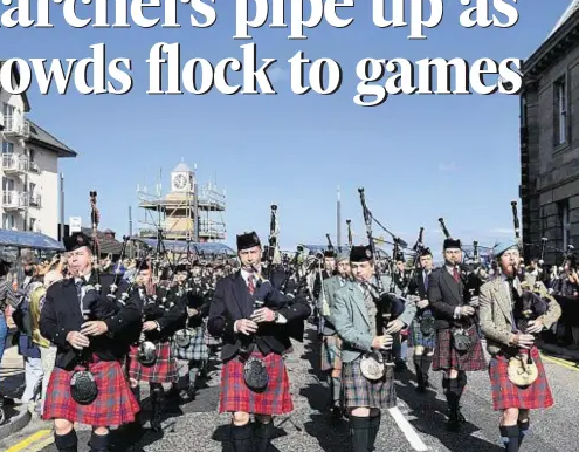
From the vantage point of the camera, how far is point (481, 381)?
10401mm

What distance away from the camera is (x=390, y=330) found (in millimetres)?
5594

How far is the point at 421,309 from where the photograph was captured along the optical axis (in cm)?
964

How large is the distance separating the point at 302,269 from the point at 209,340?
9.84 meters

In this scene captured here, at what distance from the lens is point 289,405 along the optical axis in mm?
5682

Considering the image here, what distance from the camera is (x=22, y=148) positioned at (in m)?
44.3

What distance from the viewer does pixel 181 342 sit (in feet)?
29.6

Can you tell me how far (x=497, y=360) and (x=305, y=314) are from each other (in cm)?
151

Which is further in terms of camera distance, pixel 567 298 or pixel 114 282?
pixel 567 298

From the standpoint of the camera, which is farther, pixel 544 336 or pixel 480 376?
pixel 544 336

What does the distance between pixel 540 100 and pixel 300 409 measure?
74.4 ft

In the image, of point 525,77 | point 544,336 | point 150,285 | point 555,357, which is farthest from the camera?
point 525,77

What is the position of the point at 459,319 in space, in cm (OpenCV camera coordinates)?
(176, 97, 781)

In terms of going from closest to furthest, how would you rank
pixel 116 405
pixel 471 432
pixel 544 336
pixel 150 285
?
1. pixel 116 405
2. pixel 471 432
3. pixel 150 285
4. pixel 544 336

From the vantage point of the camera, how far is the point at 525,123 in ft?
96.9

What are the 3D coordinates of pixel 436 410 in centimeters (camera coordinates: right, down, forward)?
(164, 204, 833)

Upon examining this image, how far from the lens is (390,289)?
8.00 m

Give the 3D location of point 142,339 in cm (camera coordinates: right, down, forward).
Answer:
(-160, 122, 814)

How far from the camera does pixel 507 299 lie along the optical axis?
5878mm

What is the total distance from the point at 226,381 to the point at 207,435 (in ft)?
6.11

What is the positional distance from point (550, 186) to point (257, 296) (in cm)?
2369

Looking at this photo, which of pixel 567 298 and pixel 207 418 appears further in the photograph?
pixel 567 298

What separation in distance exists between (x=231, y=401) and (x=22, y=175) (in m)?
41.9
